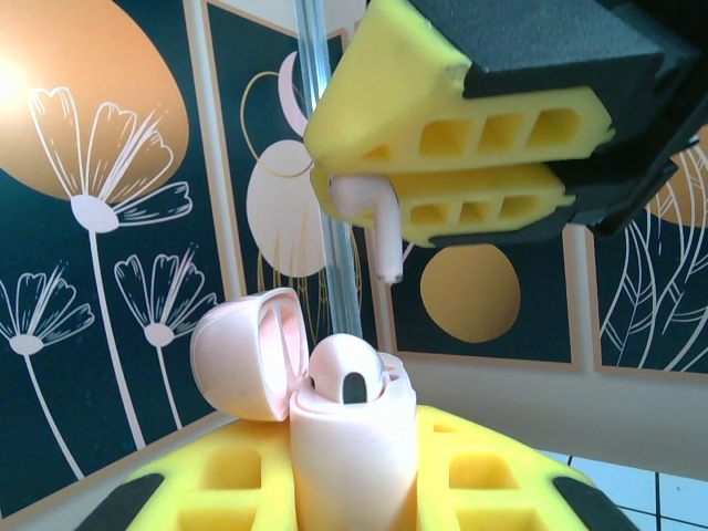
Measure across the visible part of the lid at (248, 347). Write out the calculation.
Physical span: about 2.0 cm
Opposite edges: (241, 299), (260, 419)
Span in pixels = sqrt((260 - 241)^2 + (419 - 299)^2) = 121 px
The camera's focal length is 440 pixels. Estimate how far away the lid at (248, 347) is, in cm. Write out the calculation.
Distance = focal length * physical span / span in pixels = 440 * 2.0 / 121 = 7.3 cm
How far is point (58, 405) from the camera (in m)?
0.47
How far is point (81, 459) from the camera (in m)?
0.49
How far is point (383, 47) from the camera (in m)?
0.09
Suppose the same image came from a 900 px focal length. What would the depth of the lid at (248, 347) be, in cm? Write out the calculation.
Distance = focal length * physical span / span in pixels = 900 * 2.0 / 121 = 14.9 cm
